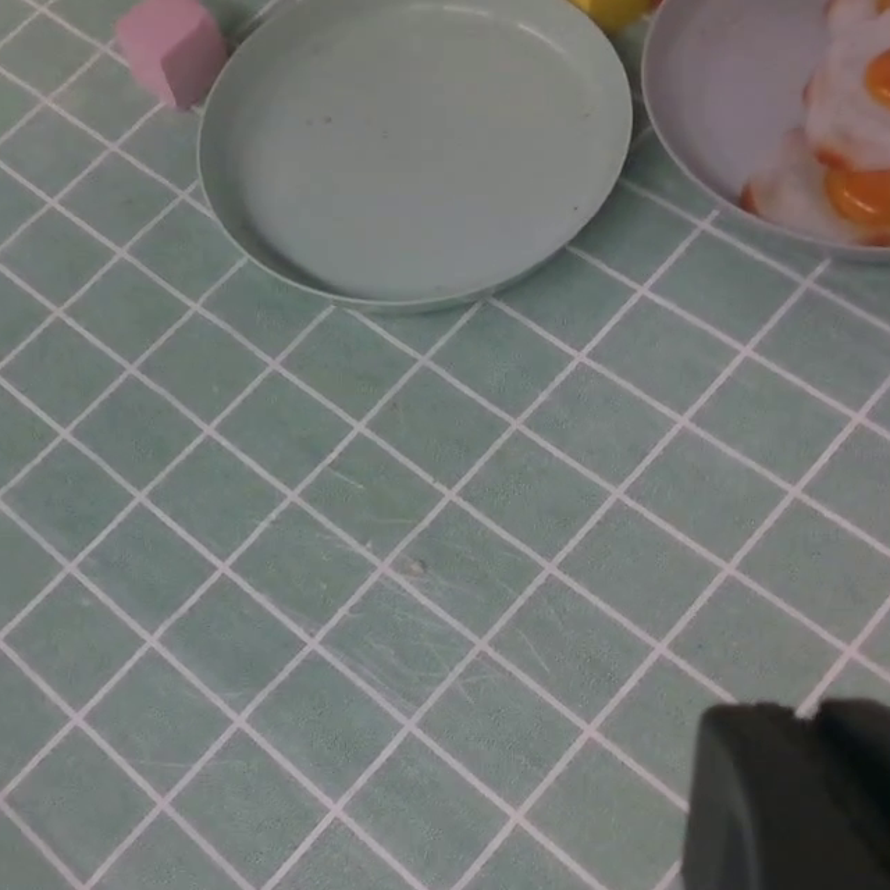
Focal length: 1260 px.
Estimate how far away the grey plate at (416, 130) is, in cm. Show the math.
Real size: about 18.7 cm
Edges: (199, 142), (627, 142)
Size in the image = 627 - 199 = 428 px
Distance = focal length * real size / size in the image = 1260 * 18.7 / 428 = 55.1 cm
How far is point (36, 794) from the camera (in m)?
0.464
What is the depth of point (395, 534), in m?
0.488
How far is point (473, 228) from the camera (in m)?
0.541
